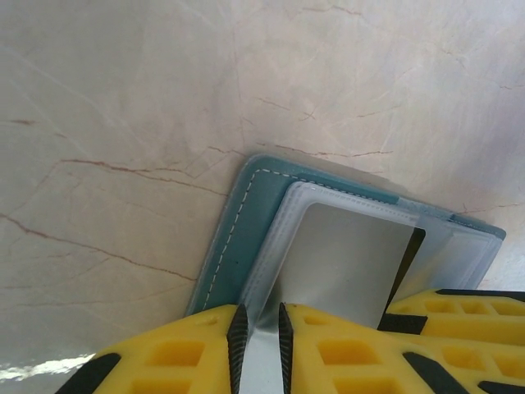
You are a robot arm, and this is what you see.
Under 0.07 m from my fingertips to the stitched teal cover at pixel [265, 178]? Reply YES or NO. YES.
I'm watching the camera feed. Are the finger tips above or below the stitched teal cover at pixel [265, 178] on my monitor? Below.
